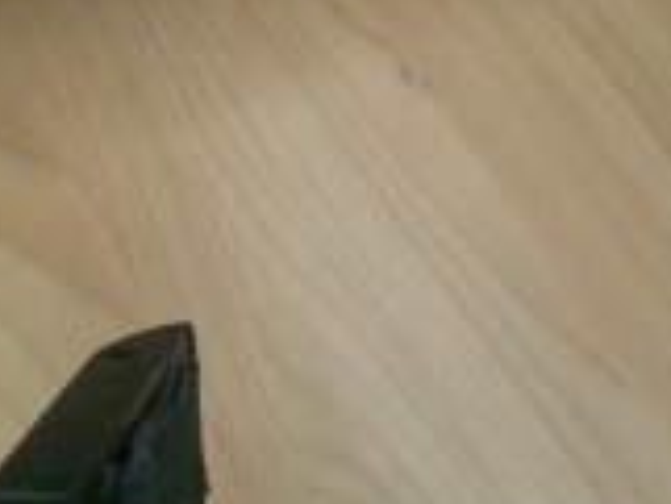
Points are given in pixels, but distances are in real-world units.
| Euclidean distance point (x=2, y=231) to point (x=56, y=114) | 3.5 cm |
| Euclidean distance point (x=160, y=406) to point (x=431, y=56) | 19.5 cm |
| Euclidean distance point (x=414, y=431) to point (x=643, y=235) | 8.8 cm |
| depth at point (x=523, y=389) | 21.3 cm |
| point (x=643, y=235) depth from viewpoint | 24.1 cm |
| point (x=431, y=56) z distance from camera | 26.2 cm |
